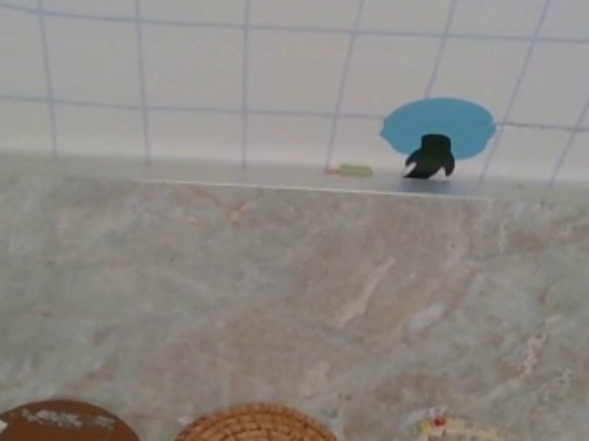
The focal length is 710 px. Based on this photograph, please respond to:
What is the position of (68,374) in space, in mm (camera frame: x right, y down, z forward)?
(-132, 90, 408)

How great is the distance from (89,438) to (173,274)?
0.451ft

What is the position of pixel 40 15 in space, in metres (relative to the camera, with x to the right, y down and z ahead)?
(-0.180, -0.145, 0.508)

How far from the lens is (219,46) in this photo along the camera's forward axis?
0.528 metres

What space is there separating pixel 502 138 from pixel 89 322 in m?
0.356

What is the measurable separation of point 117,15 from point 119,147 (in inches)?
4.53

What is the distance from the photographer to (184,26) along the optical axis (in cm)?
51.6

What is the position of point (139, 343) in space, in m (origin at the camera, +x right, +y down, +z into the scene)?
(-0.095, 0.076, 0.429)

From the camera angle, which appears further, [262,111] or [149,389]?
[262,111]

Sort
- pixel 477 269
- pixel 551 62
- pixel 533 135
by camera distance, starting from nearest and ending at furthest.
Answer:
1. pixel 477 269
2. pixel 551 62
3. pixel 533 135

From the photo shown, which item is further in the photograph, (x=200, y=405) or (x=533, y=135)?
(x=533, y=135)

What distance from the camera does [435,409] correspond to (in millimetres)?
413

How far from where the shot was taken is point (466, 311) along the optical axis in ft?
1.550

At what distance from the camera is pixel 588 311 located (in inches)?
18.97

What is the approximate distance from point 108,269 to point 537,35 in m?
0.348

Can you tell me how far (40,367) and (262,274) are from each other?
0.507 feet

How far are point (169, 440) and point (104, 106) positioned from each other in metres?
0.285

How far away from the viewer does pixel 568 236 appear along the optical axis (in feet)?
1.767

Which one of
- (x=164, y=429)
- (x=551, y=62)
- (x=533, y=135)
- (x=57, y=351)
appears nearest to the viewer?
(x=164, y=429)

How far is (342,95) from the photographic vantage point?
55.7 centimetres

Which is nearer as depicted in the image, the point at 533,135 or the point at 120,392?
the point at 120,392

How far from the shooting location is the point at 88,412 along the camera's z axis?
0.376 m

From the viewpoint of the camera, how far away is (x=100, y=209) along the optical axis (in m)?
0.517
